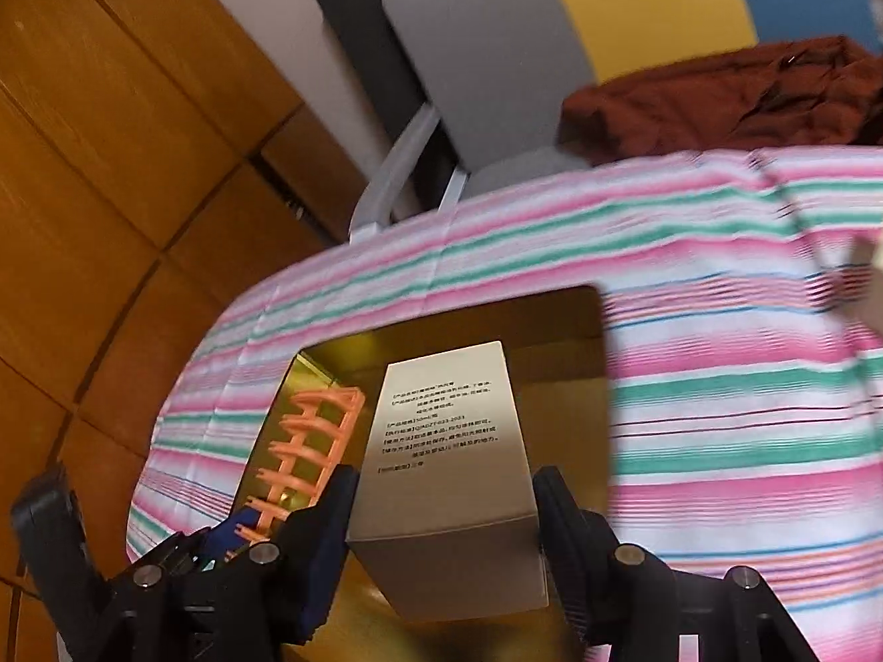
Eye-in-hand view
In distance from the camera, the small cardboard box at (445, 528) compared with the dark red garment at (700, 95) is closer.
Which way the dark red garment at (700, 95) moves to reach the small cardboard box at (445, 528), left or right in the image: left.
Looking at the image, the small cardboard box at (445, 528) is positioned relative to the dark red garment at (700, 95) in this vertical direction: down.
